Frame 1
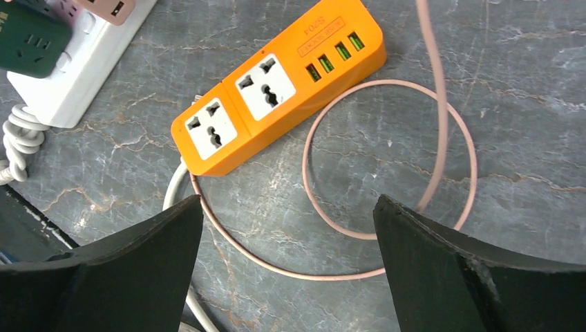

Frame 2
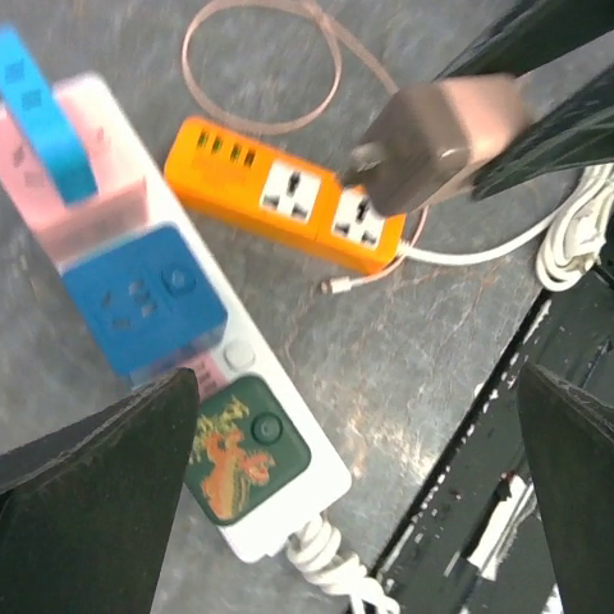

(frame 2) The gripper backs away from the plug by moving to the left.
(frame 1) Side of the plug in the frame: left.
